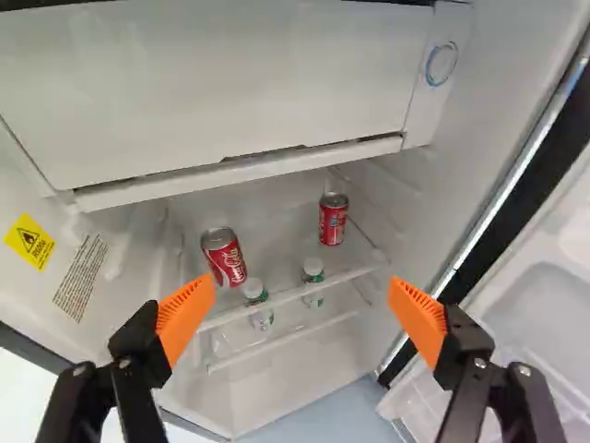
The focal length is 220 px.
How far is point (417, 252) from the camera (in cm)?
36.3
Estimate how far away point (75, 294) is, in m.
0.171
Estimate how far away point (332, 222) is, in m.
0.434
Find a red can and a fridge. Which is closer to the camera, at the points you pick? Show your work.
Red can: at (219, 246), depth ~ 34.1 cm
Fridge: at (162, 122), depth ~ 16.3 cm
Compare the depths: 16.3 < 34.1
Closer to the camera: fridge
